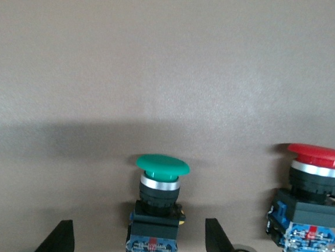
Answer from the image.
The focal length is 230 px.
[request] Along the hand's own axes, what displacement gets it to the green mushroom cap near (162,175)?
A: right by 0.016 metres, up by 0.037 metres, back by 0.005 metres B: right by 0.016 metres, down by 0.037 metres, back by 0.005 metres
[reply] A
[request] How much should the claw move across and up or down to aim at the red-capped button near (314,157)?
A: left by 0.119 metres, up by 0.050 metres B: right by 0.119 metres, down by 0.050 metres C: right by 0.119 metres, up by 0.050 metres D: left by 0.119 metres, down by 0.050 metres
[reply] C
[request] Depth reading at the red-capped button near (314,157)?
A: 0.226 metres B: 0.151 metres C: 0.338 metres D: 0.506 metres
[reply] B
